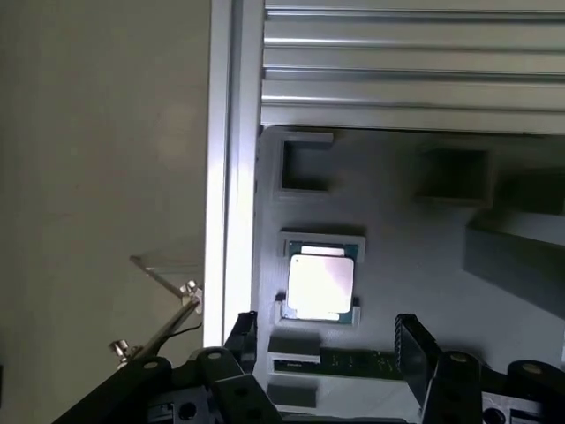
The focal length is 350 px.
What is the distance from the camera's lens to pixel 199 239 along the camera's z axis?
107.1 centimetres

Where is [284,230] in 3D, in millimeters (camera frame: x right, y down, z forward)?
(2, 10, 239)

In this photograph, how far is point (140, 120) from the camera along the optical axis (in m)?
1.06

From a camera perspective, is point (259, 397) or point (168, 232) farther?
point (168, 232)

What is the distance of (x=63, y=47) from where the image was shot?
3.500 feet

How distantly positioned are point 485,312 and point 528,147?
0.11m

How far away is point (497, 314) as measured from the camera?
0.23 m

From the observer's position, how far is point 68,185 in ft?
3.58

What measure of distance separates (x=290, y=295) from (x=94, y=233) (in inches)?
41.36

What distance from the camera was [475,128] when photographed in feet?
0.76

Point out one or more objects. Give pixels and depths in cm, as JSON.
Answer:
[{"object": "shiny silver-grey square cpu", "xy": [320, 284], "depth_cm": 22.6}, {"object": "large grey plastic fixture", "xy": [415, 257], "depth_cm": 23.5}]

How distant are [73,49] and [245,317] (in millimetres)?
1250

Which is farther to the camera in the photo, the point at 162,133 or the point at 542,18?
the point at 162,133

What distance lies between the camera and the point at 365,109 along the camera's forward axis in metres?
0.24

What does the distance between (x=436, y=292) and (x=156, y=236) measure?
0.98m

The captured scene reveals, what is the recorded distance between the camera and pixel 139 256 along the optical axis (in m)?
1.09

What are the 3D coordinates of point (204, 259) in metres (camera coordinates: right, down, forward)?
(-0.056, 0.031, 0.250)

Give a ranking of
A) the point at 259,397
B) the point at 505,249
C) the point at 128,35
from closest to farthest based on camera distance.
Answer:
the point at 259,397, the point at 505,249, the point at 128,35
